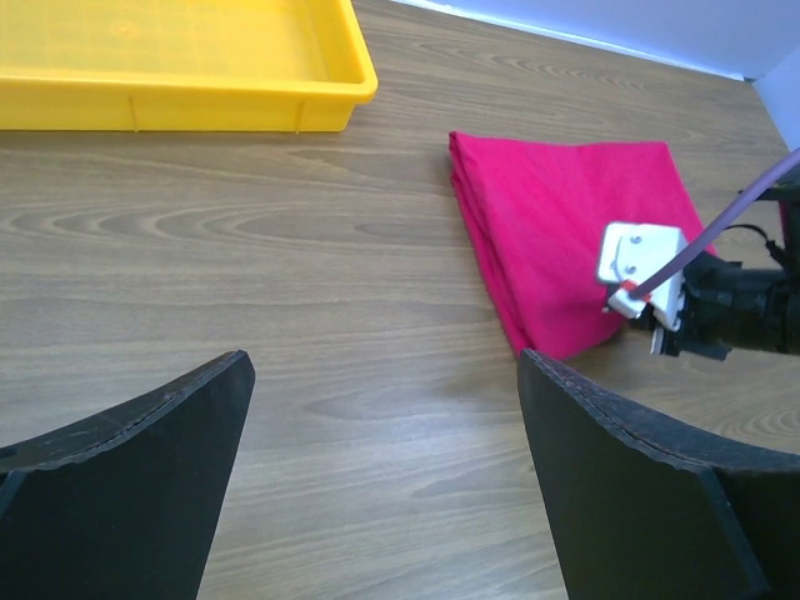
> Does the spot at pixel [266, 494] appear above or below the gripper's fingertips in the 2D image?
Below
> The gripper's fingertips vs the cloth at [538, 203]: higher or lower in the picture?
Lower
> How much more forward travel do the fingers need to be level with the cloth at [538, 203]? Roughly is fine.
30cm
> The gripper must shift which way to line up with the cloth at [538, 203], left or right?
Right
